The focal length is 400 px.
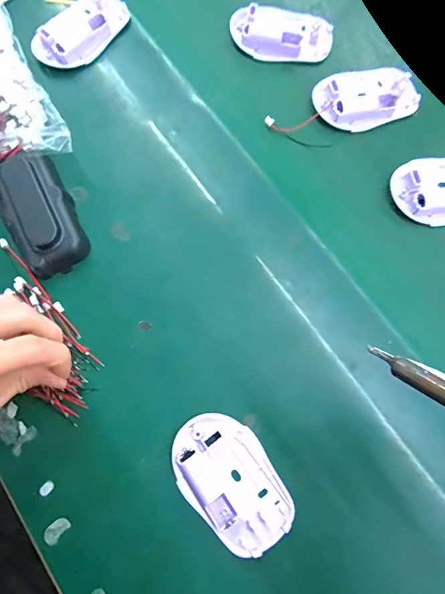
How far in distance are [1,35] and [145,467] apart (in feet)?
1.25

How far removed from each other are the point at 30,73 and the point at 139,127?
10.5cm

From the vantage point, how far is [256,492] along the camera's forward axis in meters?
0.28

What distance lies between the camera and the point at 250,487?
28.4 centimetres

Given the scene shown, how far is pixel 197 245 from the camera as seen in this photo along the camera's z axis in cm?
33.1

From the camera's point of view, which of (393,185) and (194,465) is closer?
(194,465)

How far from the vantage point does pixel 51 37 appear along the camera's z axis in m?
0.36

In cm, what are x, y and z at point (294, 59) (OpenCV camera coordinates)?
(6.8, -22.5, 37.9)

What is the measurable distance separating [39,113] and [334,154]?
0.849ft

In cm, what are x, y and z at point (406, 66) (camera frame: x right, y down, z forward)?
(17.3, -21.6, 37.5)

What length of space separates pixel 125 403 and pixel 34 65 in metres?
0.31

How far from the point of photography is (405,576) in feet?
0.89

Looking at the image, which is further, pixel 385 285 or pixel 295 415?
pixel 385 285

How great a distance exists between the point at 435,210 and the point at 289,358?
17.3 cm

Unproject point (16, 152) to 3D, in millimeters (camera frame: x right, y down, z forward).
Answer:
(-172, -121, 333)

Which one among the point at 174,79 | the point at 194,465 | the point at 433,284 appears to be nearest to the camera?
the point at 194,465

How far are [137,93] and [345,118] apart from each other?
7.45 inches

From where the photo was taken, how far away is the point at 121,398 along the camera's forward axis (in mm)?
306

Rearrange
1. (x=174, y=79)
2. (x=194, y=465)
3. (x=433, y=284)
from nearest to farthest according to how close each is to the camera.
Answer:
(x=194, y=465) → (x=433, y=284) → (x=174, y=79)

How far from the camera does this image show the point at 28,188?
12.44 inches

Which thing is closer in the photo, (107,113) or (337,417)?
(337,417)

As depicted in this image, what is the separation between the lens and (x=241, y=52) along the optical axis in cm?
38.5

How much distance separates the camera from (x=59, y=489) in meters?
0.29
